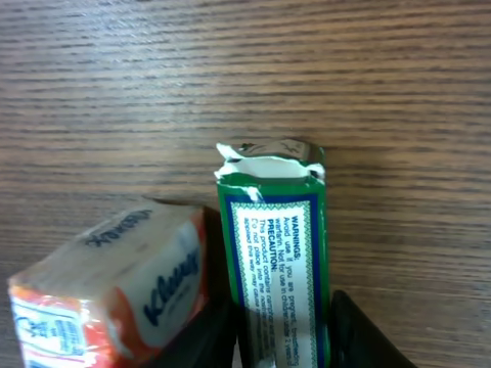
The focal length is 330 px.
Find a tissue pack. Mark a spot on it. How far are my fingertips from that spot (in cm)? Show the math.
Where the fingertips would meet: at (281, 304), depth ≈ 9.5 cm
Tissue pack: at (112, 281), depth ≈ 6.9 cm
Ahead = object depth − fingertip depth = 6.9 − 9.5 = -2.6 cm
Right of the fingertips ≈ -3.5 cm
Down from the fingertips ≈ -1.4 cm
Distance = √(ahead² + right² + down²) = √((-2.6)² + (-3.5)² + (-1.4)²) = 4.6 cm
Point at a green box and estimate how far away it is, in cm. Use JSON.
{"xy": [269, 245], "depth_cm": 7.7}
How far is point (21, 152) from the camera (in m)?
0.118
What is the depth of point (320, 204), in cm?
7.7
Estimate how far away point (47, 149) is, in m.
0.116
